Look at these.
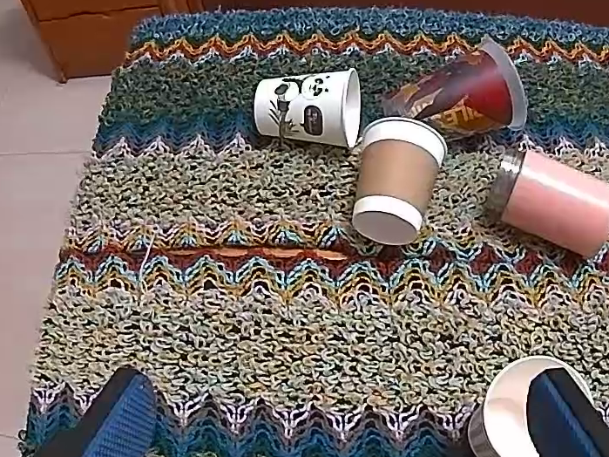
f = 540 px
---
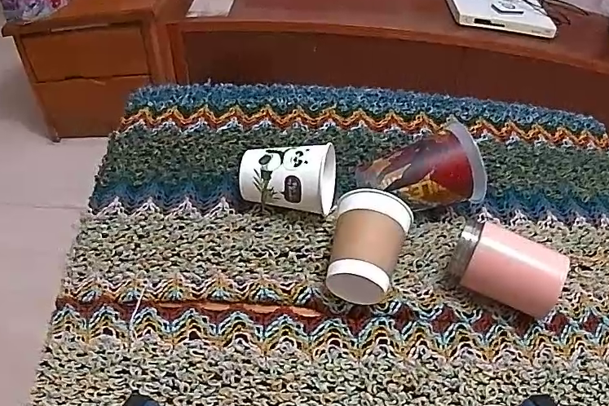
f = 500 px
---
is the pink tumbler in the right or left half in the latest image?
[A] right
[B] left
A
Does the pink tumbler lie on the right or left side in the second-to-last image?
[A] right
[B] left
A
